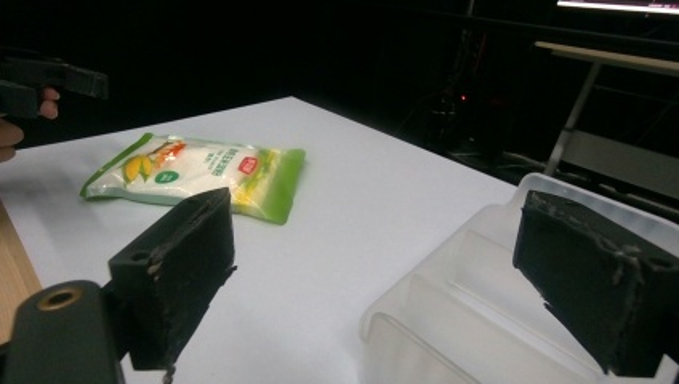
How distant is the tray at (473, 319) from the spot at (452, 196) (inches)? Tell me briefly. The tray at (473, 319) lies at a distance from the spot at (452, 196) of about 10.1 inches.
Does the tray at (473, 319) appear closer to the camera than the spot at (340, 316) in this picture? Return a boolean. true
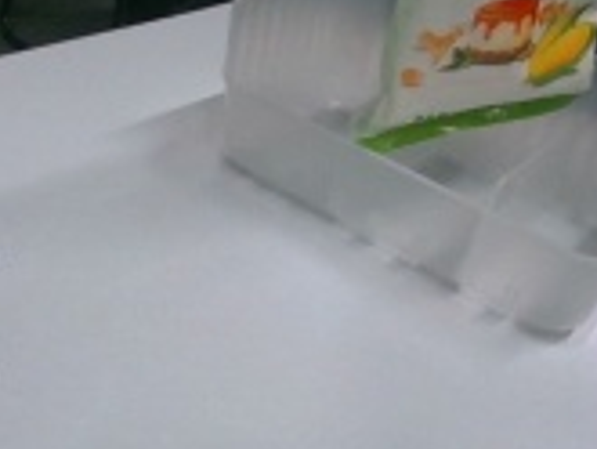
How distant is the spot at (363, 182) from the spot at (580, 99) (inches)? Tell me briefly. The spot at (363, 182) lies at a distance from the spot at (580, 99) of about 5.8 inches.
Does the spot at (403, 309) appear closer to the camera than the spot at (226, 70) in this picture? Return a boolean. true
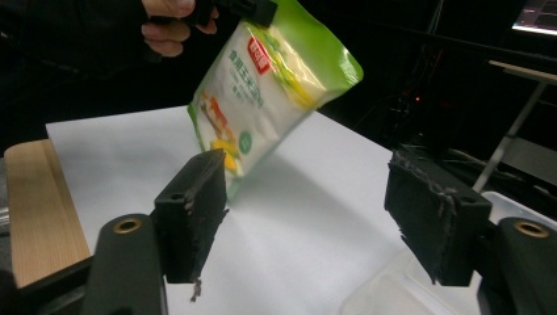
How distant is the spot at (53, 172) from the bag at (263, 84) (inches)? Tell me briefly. The spot at (53, 172) lies at a distance from the bag at (263, 84) of about 13.5 inches.
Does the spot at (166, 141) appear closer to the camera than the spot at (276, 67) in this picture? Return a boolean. false
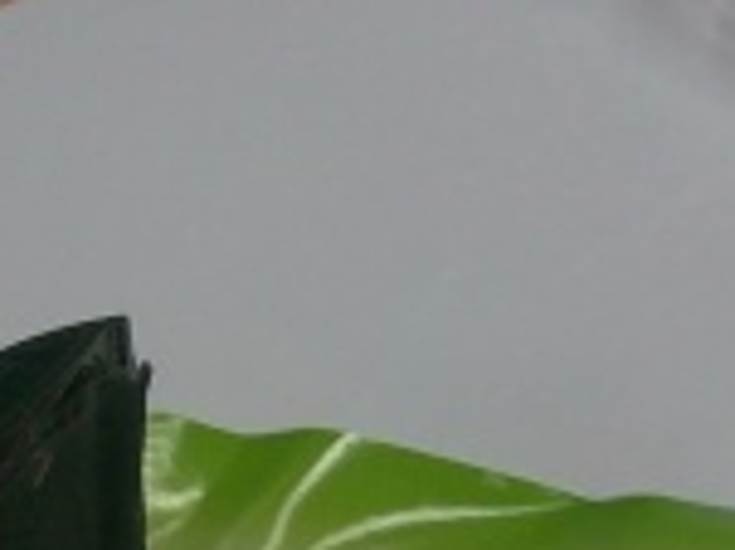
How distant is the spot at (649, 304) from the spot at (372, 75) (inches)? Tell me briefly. The spot at (649, 304) lies at a distance from the spot at (372, 75) of about 5.0 inches.
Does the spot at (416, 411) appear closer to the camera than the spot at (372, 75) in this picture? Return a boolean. true
